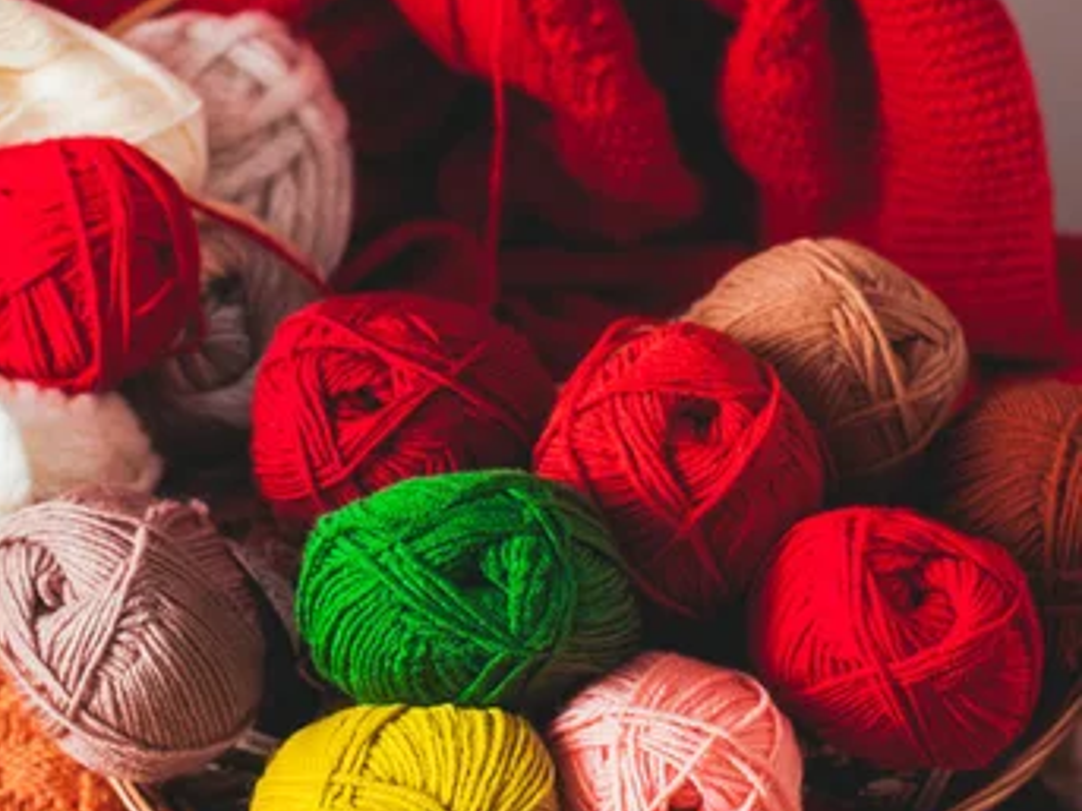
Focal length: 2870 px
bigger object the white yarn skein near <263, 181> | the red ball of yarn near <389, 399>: the white yarn skein
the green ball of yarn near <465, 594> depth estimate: 32.8 inches
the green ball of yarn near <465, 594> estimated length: 3.8 inches
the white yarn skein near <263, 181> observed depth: 41.7 inches
